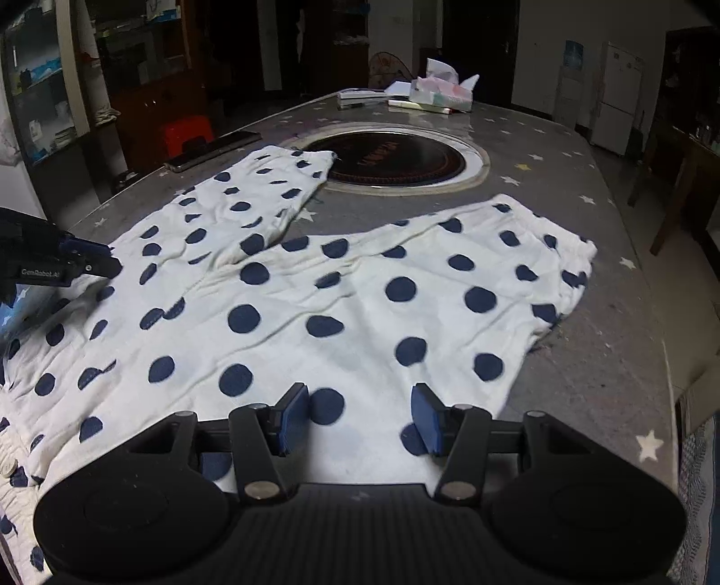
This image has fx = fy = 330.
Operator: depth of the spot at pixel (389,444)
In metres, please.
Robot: Its depth is about 0.148 metres.
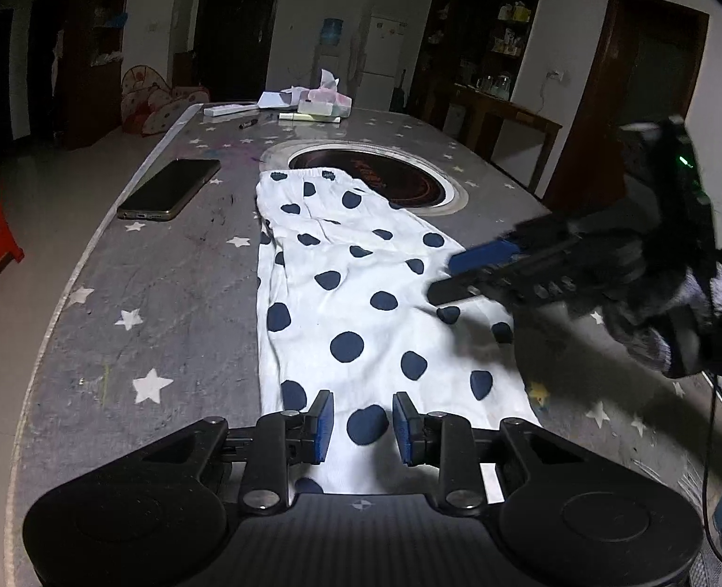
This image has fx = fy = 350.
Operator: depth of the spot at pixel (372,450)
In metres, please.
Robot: Its depth is about 0.161 metres.
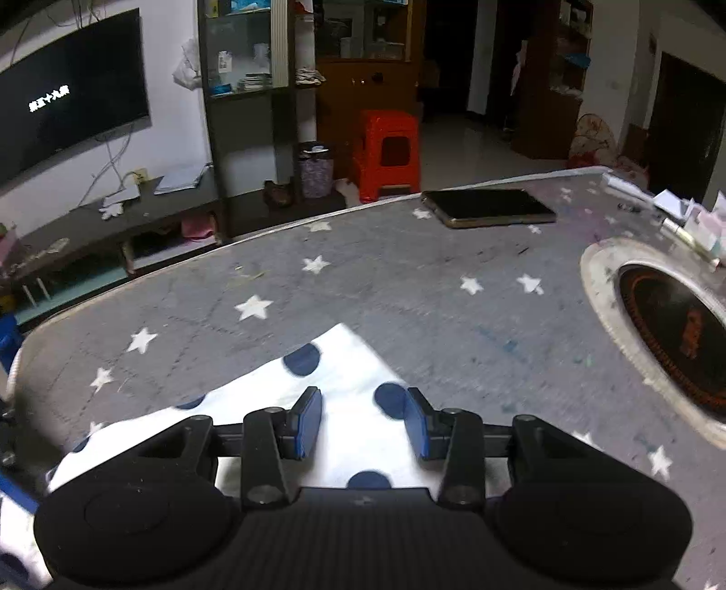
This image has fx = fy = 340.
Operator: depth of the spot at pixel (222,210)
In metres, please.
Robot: Its depth is about 1.305 metres.
